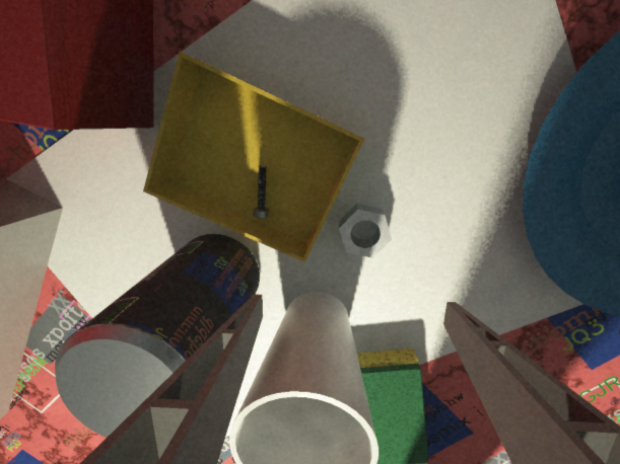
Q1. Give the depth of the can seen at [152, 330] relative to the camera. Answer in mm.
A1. About 133 mm

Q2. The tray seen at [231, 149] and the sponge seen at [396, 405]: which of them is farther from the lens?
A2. The sponge

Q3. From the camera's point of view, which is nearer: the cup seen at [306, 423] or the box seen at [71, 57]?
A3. The box

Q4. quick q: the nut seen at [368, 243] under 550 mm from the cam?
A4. Yes

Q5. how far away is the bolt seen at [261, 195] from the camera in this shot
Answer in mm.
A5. About 218 mm

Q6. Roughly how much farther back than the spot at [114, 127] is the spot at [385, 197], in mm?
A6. About 41 mm

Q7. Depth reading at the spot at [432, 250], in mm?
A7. About 232 mm

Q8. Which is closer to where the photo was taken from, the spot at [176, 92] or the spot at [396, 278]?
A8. The spot at [176, 92]

